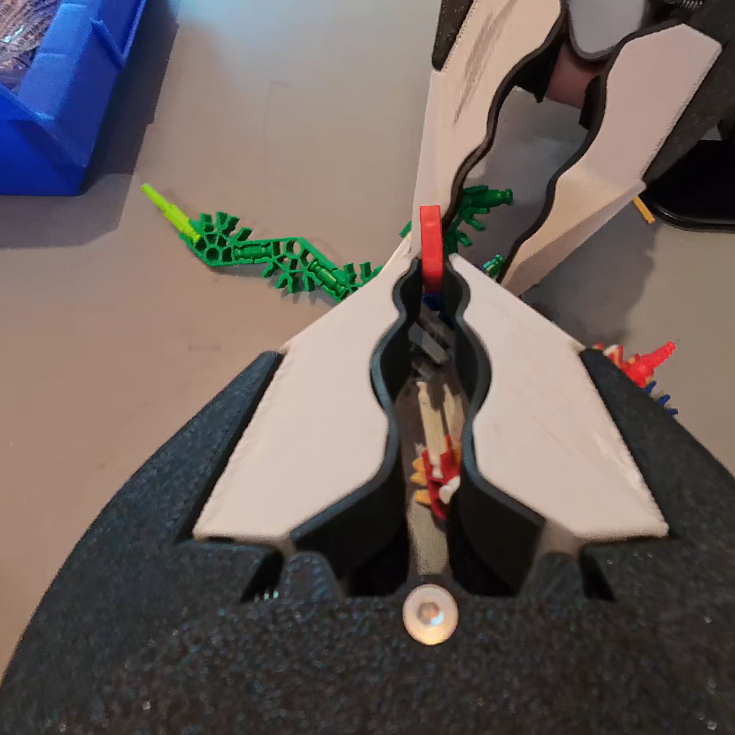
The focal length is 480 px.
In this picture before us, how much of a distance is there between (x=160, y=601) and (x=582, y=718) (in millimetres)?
48

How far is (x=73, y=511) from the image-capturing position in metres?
0.190

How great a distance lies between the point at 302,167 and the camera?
0.238m

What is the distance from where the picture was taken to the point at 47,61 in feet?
0.635

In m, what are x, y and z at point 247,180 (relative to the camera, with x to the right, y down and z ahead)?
(-0.057, -0.094, 0.236)

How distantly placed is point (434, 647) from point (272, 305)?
17.5 cm

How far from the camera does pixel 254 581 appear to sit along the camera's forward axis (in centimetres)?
6.5

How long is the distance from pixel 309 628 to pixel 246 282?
181mm

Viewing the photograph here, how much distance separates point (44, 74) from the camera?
19.1 centimetres

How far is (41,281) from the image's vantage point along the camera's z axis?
0.724 feet

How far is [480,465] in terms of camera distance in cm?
7.3

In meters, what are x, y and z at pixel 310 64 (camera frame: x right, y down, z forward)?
(-0.032, -0.177, 0.263)

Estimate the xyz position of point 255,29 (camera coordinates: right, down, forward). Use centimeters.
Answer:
(-6.5, -20.2, 27.3)

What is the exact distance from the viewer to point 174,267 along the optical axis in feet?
0.726

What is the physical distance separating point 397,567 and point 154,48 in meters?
0.295

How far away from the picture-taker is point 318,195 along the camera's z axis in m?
0.233
